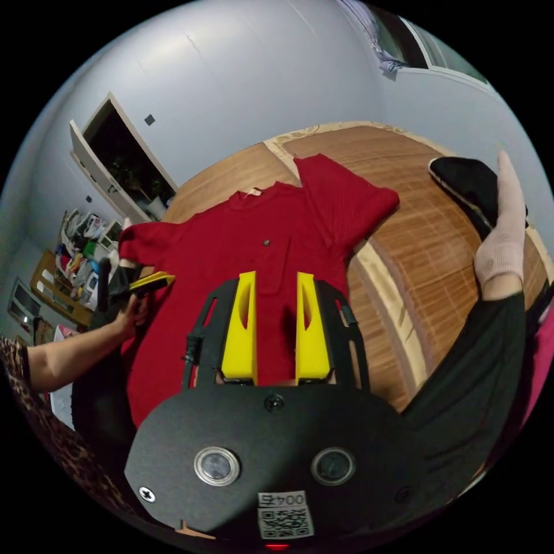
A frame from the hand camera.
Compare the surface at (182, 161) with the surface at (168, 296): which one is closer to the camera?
the surface at (168, 296)
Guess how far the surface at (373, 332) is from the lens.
19 centimetres
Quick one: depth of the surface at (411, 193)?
29 centimetres
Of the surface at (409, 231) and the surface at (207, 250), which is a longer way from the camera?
the surface at (207, 250)
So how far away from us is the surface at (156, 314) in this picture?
36 centimetres
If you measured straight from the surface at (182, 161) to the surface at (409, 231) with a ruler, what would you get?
212 centimetres
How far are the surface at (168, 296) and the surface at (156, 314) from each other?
6 centimetres
